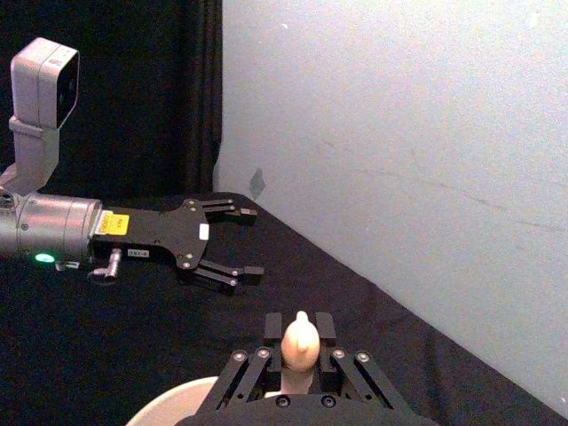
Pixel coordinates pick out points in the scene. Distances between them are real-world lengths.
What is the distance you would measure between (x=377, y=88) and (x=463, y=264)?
0.263 metres

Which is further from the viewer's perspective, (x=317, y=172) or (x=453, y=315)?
(x=317, y=172)

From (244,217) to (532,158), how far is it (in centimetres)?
29.5

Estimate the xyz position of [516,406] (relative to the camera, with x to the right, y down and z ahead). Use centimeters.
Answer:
(23.1, 19.0, 34.1)

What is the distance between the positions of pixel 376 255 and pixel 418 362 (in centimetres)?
17.8

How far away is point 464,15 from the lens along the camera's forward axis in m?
0.383

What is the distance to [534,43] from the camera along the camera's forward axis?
0.333m

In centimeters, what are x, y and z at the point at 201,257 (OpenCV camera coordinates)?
(-7.0, 3.9, 30.3)

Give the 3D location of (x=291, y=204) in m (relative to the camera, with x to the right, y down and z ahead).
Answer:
(0.019, -0.017, 0.699)

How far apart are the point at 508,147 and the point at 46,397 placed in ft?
1.618

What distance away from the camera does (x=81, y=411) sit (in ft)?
0.927

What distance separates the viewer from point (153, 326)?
38.7 cm

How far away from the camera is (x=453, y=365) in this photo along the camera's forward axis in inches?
15.09

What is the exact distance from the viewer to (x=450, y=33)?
0.398 m

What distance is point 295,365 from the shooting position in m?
0.141

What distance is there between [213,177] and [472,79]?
73.8cm

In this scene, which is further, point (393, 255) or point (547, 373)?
point (393, 255)

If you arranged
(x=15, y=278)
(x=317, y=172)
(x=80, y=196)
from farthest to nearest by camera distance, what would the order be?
1. (x=80, y=196)
2. (x=317, y=172)
3. (x=15, y=278)

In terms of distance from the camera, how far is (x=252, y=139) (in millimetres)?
798

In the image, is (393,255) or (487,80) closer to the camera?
(487,80)

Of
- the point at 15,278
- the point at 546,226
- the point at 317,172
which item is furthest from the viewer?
the point at 317,172

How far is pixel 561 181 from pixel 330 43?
1.258ft

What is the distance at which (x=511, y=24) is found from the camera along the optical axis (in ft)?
1.137
